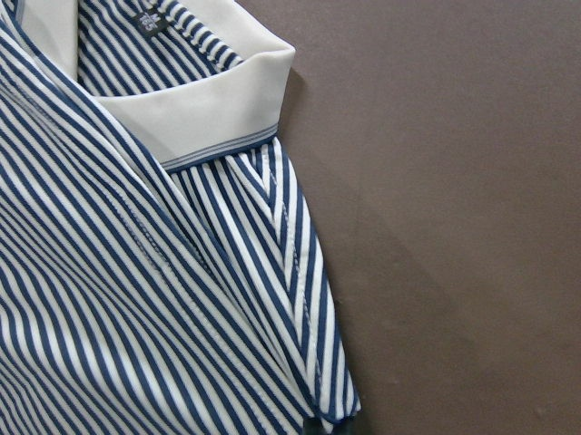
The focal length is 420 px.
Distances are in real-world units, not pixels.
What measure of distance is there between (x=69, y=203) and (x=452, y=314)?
0.179 metres

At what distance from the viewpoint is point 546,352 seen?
0.168m

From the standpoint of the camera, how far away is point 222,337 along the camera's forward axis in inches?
7.10

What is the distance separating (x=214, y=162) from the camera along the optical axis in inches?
7.84

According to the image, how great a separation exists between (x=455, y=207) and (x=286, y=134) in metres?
0.085

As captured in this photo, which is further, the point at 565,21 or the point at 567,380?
the point at 565,21

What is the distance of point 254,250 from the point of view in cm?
18.5

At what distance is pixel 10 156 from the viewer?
213 millimetres

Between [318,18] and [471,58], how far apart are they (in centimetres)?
7.6

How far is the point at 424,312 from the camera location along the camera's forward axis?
0.588 feet

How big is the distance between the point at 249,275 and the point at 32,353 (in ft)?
0.350

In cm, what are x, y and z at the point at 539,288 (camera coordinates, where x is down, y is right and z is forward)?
(3.0, 10.2, 17.2)

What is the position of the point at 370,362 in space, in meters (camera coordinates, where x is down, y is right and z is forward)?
(0.063, 0.034, 0.180)

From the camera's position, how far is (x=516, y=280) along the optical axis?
0.570 ft

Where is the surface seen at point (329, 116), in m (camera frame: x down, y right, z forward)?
(-0.048, 0.018, 0.200)

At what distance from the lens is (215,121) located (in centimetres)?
19.8

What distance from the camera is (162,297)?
0.606ft

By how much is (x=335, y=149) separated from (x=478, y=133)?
63 millimetres

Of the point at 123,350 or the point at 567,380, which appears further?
the point at 123,350

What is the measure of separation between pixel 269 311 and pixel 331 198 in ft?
0.193

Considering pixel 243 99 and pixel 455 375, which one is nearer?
pixel 455 375
